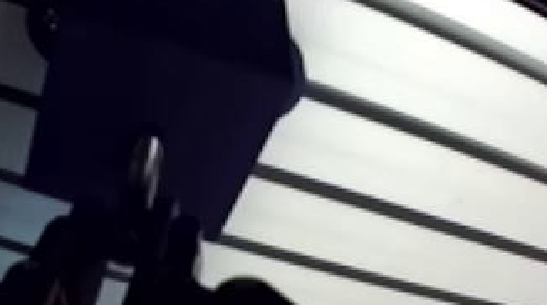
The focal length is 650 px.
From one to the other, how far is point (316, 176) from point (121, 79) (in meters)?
0.138

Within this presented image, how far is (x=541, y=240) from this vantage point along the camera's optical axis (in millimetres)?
345

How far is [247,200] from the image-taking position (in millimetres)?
318

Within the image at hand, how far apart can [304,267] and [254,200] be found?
0.189 ft

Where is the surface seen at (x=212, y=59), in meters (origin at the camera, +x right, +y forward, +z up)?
(-0.018, 0.192, 0.028)

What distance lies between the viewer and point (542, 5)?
27.7 cm

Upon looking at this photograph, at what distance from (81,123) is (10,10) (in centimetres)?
8.5

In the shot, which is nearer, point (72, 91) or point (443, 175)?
point (72, 91)

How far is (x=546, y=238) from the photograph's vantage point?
344mm

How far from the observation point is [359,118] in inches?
11.43

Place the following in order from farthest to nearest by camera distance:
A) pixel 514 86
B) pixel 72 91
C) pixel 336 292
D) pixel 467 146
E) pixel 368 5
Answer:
pixel 336 292 > pixel 467 146 > pixel 514 86 > pixel 368 5 > pixel 72 91

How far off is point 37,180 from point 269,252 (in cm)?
15.8

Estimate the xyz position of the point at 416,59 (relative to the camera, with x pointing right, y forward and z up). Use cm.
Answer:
(6.2, 27.3, 4.0)

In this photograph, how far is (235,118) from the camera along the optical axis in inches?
8.01

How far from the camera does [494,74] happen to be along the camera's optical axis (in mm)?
278

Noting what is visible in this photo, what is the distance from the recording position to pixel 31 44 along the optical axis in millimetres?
261

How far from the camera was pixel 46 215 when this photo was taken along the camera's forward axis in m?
0.320

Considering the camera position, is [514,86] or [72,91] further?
[514,86]

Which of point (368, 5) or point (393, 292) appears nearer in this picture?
point (368, 5)

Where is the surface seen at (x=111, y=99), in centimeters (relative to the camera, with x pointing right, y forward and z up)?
(-5.1, 19.8, 1.7)

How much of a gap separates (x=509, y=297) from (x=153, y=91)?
278mm

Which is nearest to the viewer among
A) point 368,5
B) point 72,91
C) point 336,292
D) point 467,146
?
point 72,91

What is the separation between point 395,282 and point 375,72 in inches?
5.72
